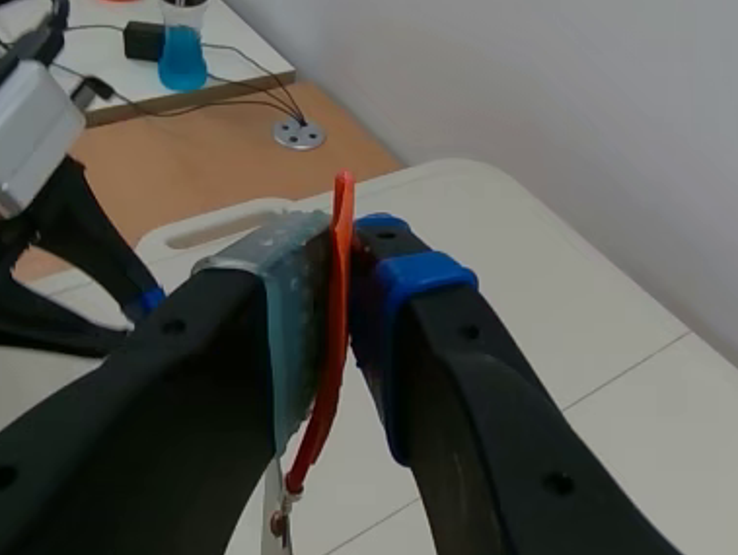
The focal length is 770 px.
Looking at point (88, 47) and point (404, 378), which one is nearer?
point (404, 378)

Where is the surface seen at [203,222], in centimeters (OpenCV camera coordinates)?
(-13.2, -4.5, 62.1)

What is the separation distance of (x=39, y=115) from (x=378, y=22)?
836mm

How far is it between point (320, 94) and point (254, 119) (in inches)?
5.06

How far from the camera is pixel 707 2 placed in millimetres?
628

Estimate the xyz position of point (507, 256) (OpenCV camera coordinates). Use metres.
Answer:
(0.117, -0.018, 0.638)

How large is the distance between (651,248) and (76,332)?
0.62 m

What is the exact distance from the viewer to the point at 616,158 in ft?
2.53

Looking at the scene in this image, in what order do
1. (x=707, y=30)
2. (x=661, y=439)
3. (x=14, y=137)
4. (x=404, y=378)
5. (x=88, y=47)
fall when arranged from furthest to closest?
(x=88, y=47) → (x=707, y=30) → (x=661, y=439) → (x=14, y=137) → (x=404, y=378)

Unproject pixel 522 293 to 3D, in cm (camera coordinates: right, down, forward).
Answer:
(12.4, 1.2, 60.9)

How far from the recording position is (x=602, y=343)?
1.911 feet

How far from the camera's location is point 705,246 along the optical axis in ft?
2.36

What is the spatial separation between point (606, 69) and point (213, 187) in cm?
50.2

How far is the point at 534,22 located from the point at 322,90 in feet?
1.50

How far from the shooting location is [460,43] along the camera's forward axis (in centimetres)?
89.4

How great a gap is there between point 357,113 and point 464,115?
23.4 centimetres

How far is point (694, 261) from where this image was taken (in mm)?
737

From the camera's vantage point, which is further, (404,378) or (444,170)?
(444,170)

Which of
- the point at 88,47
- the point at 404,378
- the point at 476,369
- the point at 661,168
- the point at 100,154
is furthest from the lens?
the point at 88,47

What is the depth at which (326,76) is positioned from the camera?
115.8cm

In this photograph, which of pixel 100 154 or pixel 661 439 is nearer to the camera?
pixel 661 439

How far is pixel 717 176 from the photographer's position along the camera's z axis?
68.1cm

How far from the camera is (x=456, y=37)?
2.941 ft
